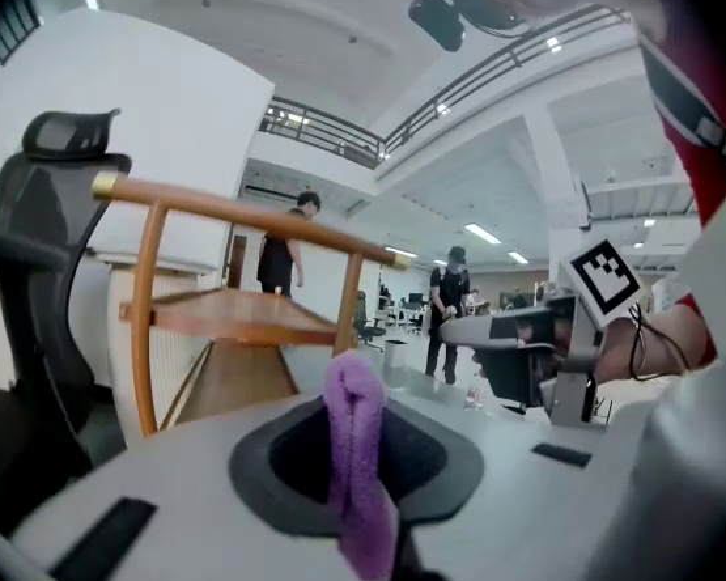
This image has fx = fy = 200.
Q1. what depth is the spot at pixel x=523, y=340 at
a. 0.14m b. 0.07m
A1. a. 0.14m

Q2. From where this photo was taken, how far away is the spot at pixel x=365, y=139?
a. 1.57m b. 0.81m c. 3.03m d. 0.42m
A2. c. 3.03m

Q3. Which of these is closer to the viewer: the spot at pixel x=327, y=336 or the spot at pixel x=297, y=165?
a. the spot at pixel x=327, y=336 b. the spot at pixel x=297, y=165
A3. a. the spot at pixel x=327, y=336

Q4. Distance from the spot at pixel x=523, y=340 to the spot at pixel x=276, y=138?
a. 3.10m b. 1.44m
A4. a. 3.10m

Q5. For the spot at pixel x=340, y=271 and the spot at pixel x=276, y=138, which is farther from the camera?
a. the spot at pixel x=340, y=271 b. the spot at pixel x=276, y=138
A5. a. the spot at pixel x=340, y=271

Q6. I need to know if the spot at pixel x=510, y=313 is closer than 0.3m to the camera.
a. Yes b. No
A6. a. Yes

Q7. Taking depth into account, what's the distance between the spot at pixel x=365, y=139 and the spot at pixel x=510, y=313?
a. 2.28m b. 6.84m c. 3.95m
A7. c. 3.95m

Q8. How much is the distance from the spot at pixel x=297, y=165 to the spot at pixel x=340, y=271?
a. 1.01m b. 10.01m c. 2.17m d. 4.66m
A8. c. 2.17m

